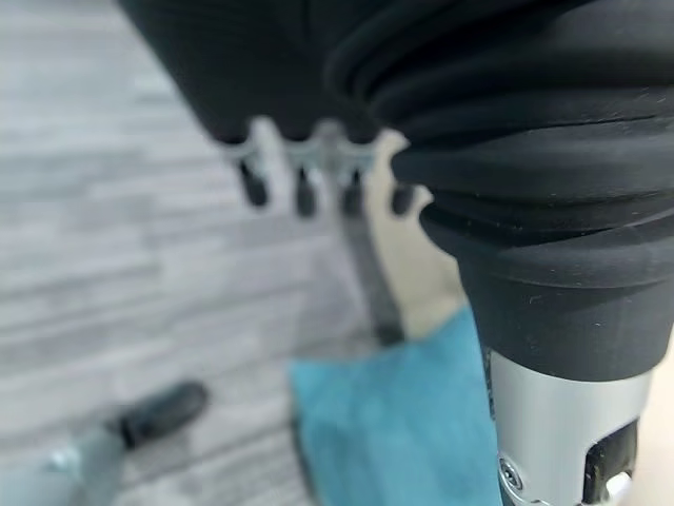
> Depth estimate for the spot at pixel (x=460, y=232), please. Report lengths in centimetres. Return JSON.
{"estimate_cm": 8.1}
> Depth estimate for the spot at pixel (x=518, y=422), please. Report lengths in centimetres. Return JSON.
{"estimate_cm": 10.4}
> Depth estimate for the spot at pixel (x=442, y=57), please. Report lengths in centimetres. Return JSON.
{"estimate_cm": 6.2}
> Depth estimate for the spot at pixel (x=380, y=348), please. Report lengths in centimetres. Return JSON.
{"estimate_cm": 68.2}
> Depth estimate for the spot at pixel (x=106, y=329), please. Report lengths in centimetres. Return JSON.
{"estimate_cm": 56.8}
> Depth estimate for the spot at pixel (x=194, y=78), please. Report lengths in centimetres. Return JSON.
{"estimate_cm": 8.4}
